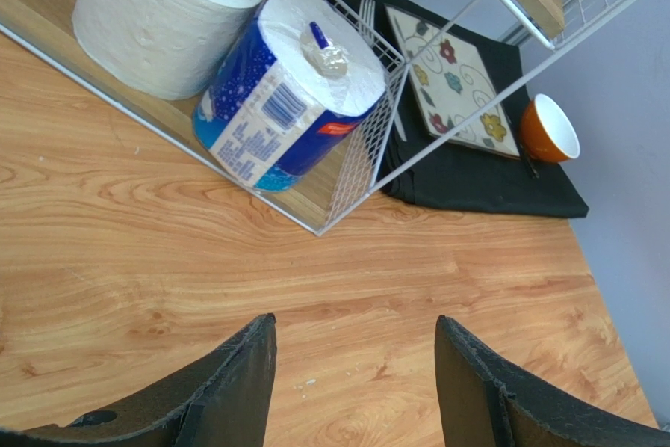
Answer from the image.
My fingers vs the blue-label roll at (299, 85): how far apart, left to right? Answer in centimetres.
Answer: 3.8 centimetres to the left.
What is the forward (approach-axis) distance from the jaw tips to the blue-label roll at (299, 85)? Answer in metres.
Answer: About 0.207 metres.
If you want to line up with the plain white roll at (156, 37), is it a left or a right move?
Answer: Left.
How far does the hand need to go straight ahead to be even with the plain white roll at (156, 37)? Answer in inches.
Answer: About 9.6 inches.
